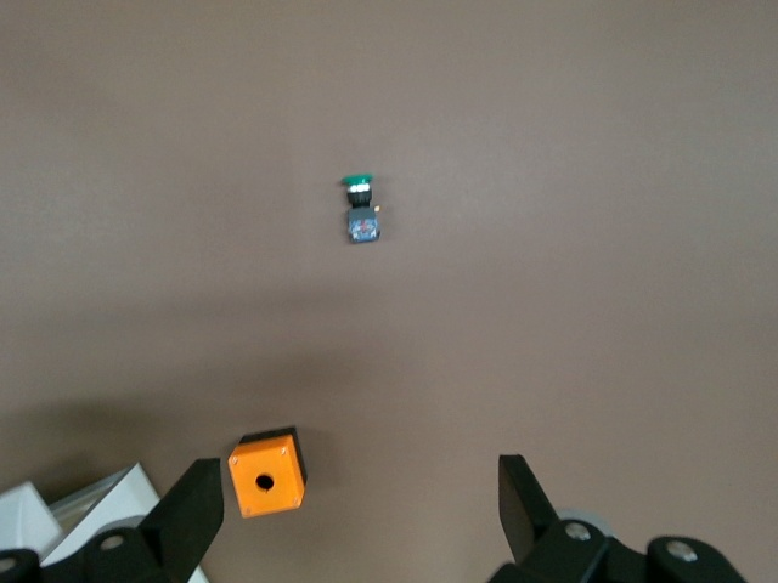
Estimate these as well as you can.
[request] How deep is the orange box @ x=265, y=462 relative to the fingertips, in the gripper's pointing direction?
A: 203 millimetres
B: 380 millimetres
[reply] B
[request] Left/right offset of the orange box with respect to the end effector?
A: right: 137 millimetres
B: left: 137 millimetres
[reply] B
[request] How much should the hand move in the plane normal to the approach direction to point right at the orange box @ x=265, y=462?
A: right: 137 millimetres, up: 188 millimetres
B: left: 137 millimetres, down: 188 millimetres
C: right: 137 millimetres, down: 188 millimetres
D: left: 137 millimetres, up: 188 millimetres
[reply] B
